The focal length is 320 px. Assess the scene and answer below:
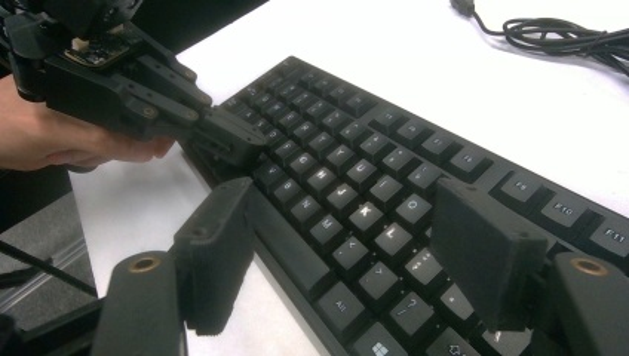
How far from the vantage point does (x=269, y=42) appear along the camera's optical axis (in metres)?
0.367

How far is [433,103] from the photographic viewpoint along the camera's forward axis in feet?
0.772

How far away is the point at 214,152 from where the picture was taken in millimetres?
208

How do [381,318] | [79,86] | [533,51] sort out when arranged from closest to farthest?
[381,318] < [79,86] < [533,51]

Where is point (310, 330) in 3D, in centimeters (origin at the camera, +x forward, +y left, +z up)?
(15.7, 0.2, -7.4)

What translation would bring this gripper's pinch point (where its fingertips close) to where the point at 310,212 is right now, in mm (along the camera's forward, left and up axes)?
(64, 11, -12)

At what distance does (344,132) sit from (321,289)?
100 millimetres

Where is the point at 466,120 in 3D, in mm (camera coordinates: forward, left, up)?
(216, -103, 38)

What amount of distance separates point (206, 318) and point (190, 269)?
12 millimetres

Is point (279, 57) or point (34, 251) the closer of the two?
point (279, 57)

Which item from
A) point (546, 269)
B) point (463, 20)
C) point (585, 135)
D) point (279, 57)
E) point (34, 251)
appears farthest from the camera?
point (34, 251)

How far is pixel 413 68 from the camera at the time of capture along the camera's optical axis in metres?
0.267

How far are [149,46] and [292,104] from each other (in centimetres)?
10.2

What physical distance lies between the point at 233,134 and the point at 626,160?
0.217m

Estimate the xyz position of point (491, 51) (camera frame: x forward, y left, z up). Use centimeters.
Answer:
(25.6, -14.2, 10.1)

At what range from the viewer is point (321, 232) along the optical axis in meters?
0.167

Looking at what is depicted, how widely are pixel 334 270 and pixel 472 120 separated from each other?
140 mm

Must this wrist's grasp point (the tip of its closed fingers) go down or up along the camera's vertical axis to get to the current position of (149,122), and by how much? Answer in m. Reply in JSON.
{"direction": "up", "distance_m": 0.036}

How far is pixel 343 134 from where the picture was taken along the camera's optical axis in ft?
0.676

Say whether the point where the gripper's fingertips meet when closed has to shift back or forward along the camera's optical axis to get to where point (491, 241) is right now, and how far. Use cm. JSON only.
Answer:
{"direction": "back", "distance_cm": 4.0}

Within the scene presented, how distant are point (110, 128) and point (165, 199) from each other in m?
0.083

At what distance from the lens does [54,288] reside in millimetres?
1060

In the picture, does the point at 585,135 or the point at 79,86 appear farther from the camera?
the point at 585,135

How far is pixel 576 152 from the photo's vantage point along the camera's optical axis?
0.180m

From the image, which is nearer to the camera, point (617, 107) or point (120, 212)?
point (617, 107)

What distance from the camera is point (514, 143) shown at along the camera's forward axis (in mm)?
195

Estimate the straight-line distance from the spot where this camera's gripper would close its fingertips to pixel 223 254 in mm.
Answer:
50
